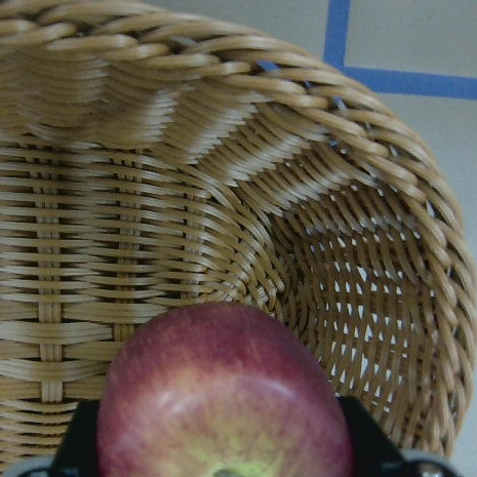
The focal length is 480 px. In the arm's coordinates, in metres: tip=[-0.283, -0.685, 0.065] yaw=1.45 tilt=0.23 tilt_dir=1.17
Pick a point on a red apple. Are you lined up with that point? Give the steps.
Red apple: pixel (217, 404)
Spot straight below the gripper: (215, 417)
Offset right in the image ≈ -0.009 m
Offset up in the image ≈ 0.021 m
Image right, in the arm's axes = (cos(yaw), sin(yaw)) = (cos(1.45), sin(1.45)) = (0.121, 0.993)
Image up, in the arm's axes = (-sin(yaw), cos(yaw)) = (-0.993, 0.121)
Move = offset right × image right + offset up × image up = -0.009 × (0.121, 0.993) + 0.021 × (-0.993, 0.121) = (-0.022, -0.006) m
Goal = tip + move = (-0.283, -0.685) + (-0.022, -0.006) = (-0.305, -0.691) m
Distance to move = √((-0.022)² + (-0.006)²) = 0.023 m
Lined up (within 0.02 m)? 0.023 ≥ 0.02, so no
